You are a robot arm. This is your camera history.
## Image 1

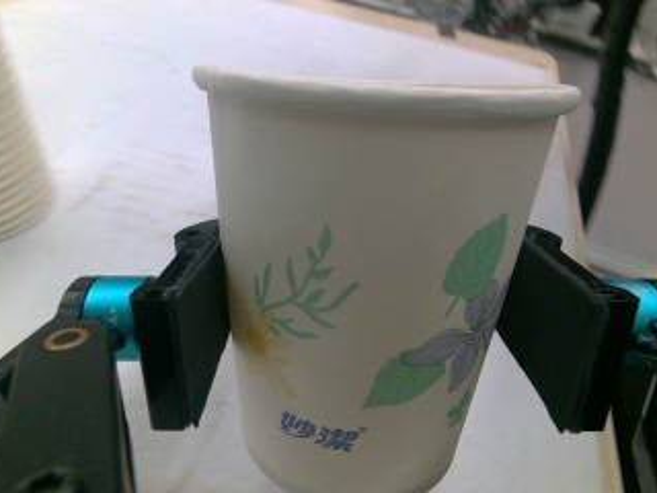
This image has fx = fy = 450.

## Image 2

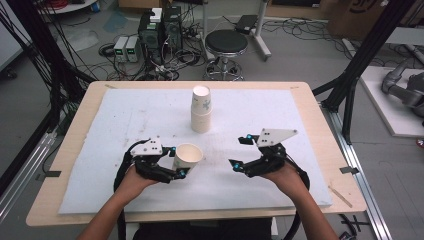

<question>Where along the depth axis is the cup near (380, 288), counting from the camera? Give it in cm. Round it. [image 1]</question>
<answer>7 cm</answer>
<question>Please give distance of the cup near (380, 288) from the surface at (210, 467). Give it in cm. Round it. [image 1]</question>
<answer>12 cm</answer>
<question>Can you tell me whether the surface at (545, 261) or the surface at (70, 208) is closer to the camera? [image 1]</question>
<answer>the surface at (545, 261)</answer>
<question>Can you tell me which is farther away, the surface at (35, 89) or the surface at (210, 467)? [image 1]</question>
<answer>the surface at (35, 89)</answer>
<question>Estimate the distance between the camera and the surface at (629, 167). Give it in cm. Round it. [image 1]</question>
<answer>149 cm</answer>
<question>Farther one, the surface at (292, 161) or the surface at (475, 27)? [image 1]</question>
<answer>the surface at (475, 27)</answer>
